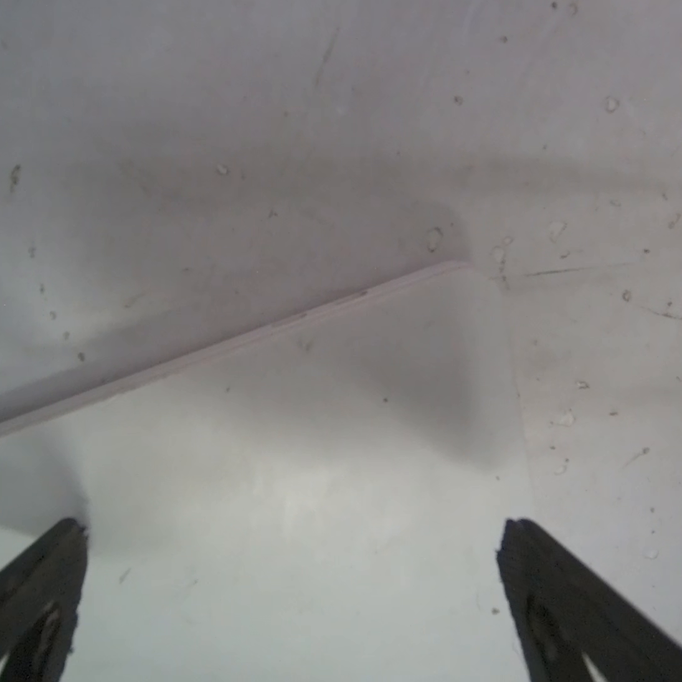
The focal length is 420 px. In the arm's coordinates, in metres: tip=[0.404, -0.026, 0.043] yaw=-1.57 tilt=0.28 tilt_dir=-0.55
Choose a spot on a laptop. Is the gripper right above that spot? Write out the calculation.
Laptop: at (295, 487)
Where the gripper would land: (290, 485)
Offset right in the image ≈ 0.002 m
Offset up in the image ≈ -0.001 m
Image right, in the arm's axes = (cos(yaw), sin(yaw)) = (cos(-1.57), sin(-1.57)) = (0.001, -1.000)
Image up, in the arm's axes = (-sin(yaw), cos(yaw)) = (1.000, 0.001)
Move = offset right × image right + offset up × image up = 0.002 × (0.001, -1.000) + (-0.001) × (1.000, 0.001) = (-0.001, -0.002) m
New position = tip + move = (0.404, -0.026) + (-0.001, -0.002) = (0.403, -0.028) m
Length of the move = √((-0.001)² + (-0.002)²) = 0.002 m
Lined up (within 0.02 m)? 0.002 < 0.02, so yes
